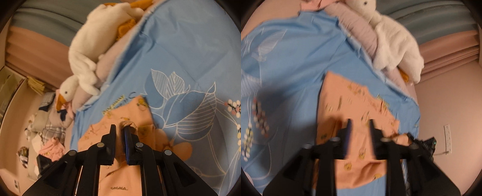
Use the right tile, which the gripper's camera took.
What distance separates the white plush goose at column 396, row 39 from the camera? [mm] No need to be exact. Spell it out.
three hundred forty-four millimetres

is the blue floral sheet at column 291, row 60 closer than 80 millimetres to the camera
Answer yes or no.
no

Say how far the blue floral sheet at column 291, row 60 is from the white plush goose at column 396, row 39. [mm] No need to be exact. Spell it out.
four hundred twenty millimetres

